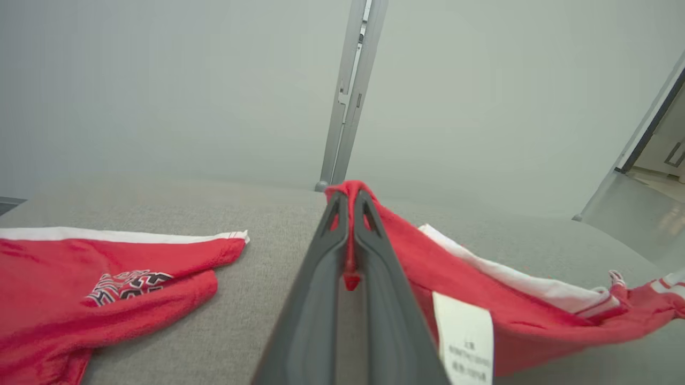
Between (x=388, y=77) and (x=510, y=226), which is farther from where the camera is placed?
(x=388, y=77)

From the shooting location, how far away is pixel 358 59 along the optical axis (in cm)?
61.6

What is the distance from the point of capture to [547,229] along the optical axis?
0.50 metres

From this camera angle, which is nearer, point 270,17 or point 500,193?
point 270,17

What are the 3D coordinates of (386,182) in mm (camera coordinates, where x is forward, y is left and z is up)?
(785, -132, 5)

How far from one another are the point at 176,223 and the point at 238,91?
412 mm

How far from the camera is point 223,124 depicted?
64.3 cm

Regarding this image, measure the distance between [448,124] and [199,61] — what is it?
642mm

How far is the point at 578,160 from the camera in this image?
0.85 metres

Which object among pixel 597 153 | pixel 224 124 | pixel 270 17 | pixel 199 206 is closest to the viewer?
pixel 199 206

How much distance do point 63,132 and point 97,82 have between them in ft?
0.55

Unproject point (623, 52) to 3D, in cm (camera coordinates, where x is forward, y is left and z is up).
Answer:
(69.1, -80.0, 37.6)

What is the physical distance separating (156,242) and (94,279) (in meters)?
0.06

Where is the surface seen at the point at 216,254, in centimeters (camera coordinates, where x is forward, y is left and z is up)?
(24.6, 12.1, -6.8)

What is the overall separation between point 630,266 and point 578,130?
530 mm

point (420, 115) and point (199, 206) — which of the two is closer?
point (199, 206)

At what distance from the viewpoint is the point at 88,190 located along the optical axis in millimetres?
343

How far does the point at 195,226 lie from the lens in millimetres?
302

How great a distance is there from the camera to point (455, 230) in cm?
41.3

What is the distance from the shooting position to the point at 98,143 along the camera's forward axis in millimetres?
622

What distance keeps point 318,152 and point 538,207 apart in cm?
82.2

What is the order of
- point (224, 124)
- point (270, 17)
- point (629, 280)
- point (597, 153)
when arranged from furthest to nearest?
point (597, 153)
point (224, 124)
point (270, 17)
point (629, 280)

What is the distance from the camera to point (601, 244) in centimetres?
49.9
